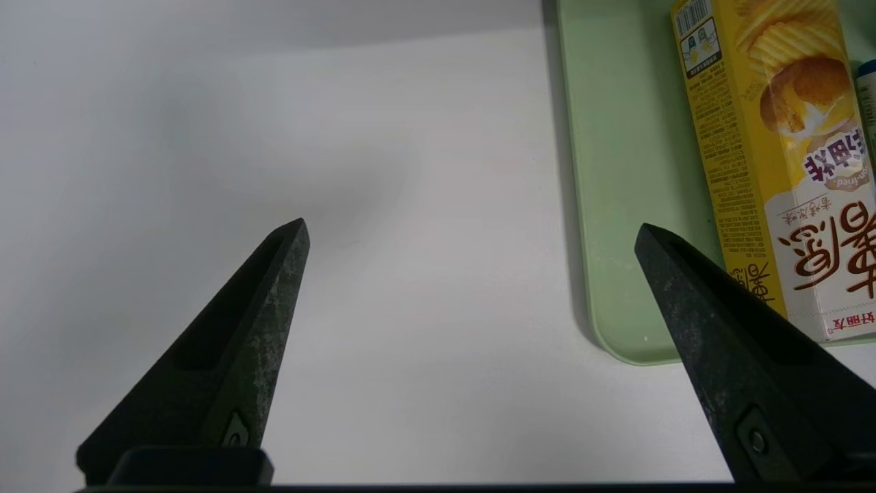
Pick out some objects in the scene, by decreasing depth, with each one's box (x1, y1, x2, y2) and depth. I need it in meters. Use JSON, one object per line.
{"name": "green plastic tray", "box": [557, 0, 876, 365], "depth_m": 0.288}
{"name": "yellow snack box", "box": [671, 0, 876, 341], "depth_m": 0.226}

